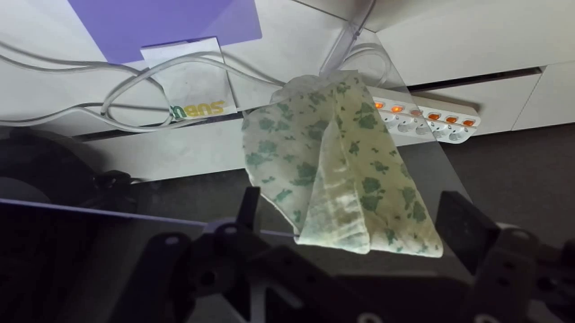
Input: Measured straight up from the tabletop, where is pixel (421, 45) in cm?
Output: 0.0 cm
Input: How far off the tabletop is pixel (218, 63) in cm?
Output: 2.2 cm
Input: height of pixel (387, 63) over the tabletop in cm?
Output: 2.3 cm
